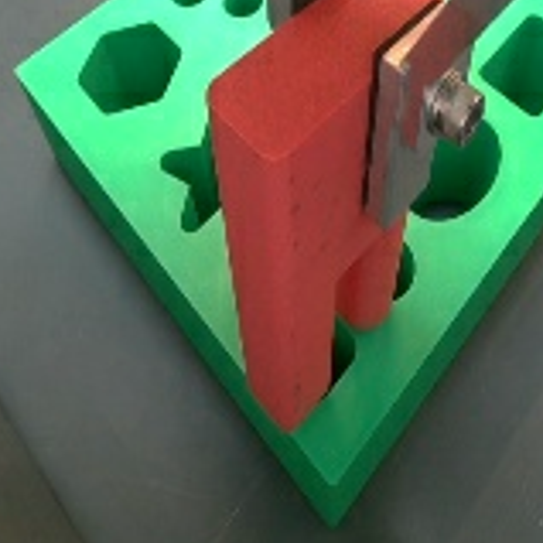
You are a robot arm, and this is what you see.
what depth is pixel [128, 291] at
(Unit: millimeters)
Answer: Around 282 millimeters.
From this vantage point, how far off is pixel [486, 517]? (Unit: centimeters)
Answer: Around 22.0 centimeters.
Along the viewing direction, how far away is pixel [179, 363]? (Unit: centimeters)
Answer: Around 26.3 centimeters.
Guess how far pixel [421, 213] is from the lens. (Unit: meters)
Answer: Around 0.284 meters.
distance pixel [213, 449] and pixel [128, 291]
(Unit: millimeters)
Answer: Around 80 millimeters.
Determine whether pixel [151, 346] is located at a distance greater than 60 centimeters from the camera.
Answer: No.
